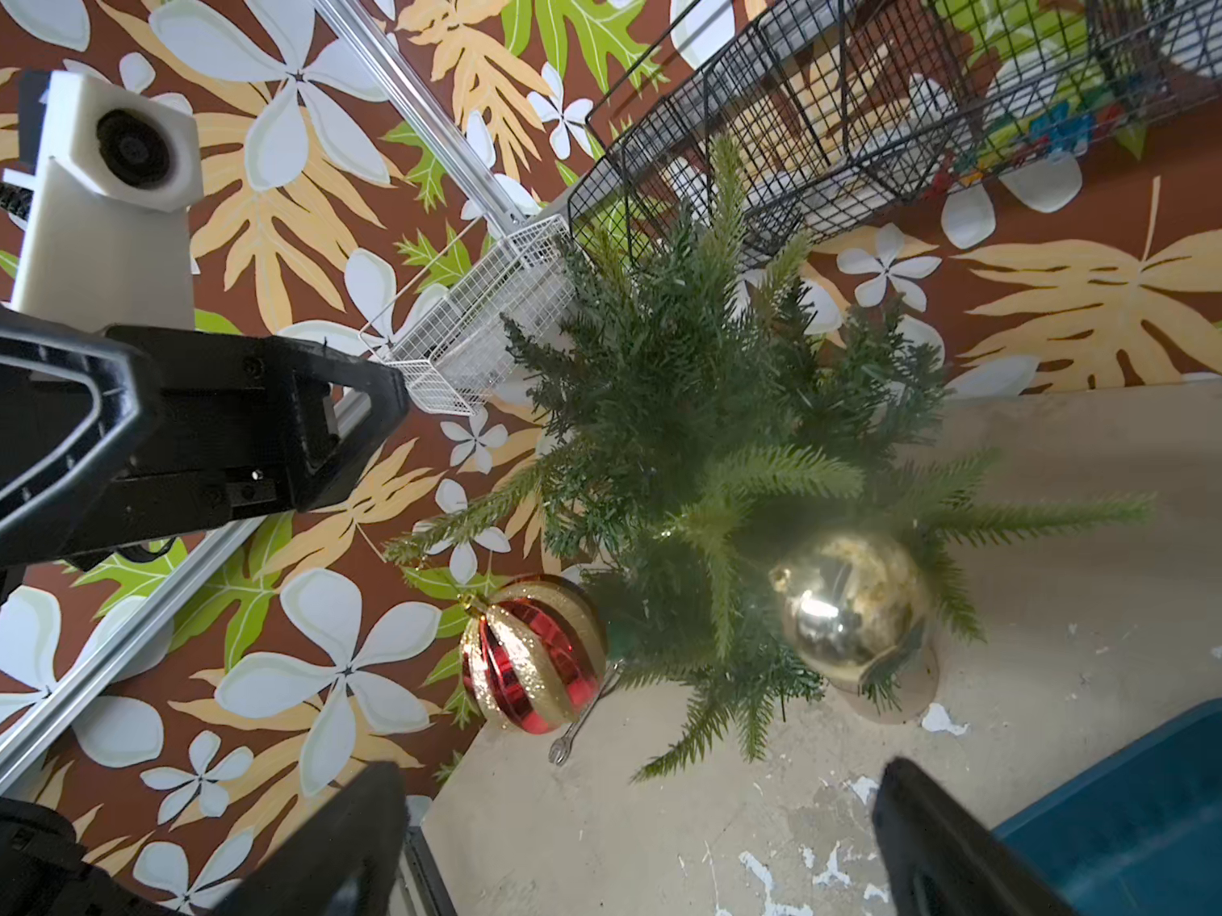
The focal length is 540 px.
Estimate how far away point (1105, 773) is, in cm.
28.3
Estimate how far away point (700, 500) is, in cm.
28.1
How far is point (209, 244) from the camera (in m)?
0.631
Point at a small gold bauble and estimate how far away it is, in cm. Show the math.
Position in the image: (851, 587)
Opposite edges: (811, 542), (898, 668)
Apparent size = sqrt((898 - 811)^2 + (668 - 542)^2) = 153 px
Real size: about 7.1 cm
Distance = focal length * real size / apparent size = 540 * 7.1 / 153 = 25.1 cm
